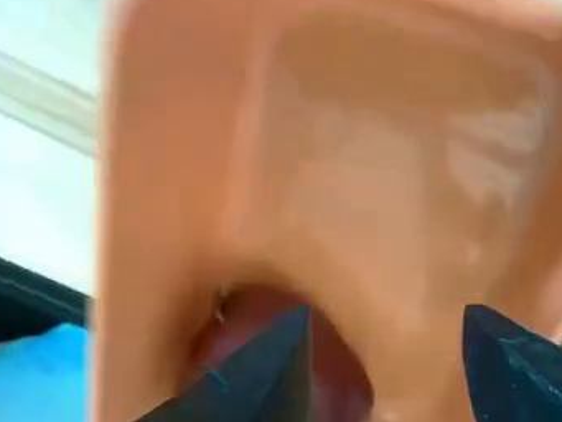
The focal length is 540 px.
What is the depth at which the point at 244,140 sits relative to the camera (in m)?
0.213

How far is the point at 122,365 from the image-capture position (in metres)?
0.190

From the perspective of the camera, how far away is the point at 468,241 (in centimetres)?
20.8

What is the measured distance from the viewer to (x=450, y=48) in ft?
0.597

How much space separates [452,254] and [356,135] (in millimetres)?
63

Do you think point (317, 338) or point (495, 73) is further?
point (317, 338)

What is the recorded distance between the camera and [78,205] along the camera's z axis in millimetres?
270

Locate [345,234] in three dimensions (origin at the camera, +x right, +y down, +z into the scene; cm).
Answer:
(2.7, 1.0, 22.0)

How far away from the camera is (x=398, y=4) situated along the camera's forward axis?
0.575ft

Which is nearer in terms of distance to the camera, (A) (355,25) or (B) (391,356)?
(A) (355,25)

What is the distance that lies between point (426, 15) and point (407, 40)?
12 millimetres

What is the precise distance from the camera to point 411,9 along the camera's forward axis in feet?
0.572

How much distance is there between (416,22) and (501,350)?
0.430ft

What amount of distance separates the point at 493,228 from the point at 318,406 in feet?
0.327

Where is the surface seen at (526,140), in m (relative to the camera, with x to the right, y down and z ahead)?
(0.091, -0.026, 0.187)

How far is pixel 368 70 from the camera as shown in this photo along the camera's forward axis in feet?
0.638

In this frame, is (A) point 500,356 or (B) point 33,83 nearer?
(A) point 500,356
